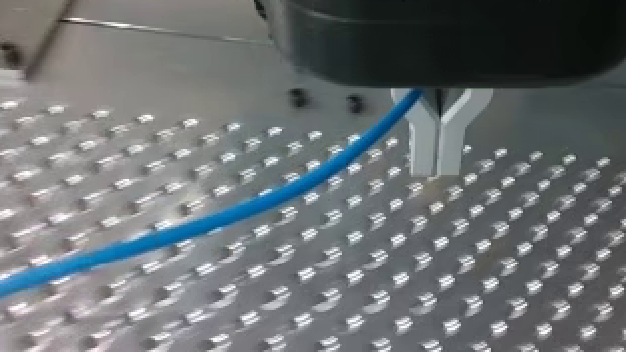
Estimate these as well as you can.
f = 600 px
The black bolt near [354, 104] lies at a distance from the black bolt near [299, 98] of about 1.2in.
